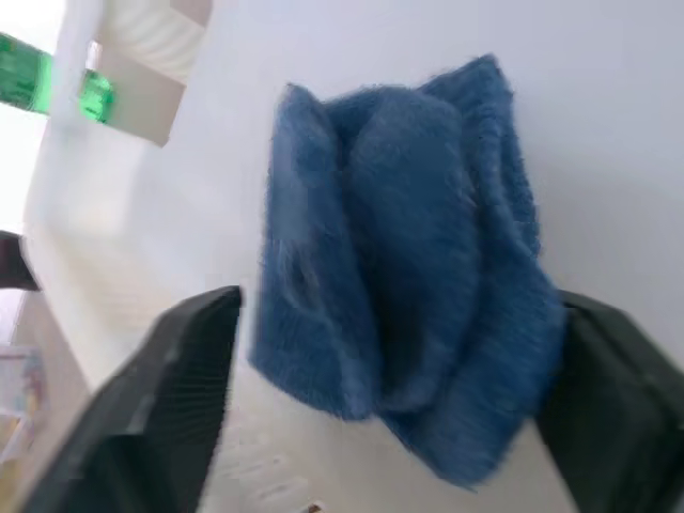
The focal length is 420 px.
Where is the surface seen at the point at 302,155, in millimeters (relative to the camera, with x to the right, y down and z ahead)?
(-6, -19, 80)

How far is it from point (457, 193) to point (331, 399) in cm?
4.9

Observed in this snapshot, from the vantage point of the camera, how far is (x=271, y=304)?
94 millimetres

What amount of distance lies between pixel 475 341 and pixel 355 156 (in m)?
0.04

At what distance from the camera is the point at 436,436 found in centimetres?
7.7

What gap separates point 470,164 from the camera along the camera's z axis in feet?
0.28

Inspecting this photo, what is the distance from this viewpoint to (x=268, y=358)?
10.0cm

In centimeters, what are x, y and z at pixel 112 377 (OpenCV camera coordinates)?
(-3.6, 1.9, 6.7)

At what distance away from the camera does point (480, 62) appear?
0.09m

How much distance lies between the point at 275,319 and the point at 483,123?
6.1 centimetres

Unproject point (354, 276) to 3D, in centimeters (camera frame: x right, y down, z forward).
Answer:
(0.3, 0.4, 7.6)

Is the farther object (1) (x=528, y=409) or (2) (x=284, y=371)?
(2) (x=284, y=371)

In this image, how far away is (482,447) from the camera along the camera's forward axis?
73 millimetres

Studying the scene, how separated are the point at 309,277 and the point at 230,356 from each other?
0.03m

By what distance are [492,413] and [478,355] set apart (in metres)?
0.01

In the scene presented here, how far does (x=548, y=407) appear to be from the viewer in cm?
7.5

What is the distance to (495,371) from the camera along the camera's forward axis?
0.244 ft

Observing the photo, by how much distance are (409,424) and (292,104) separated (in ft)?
0.23

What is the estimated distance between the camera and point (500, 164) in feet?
0.28
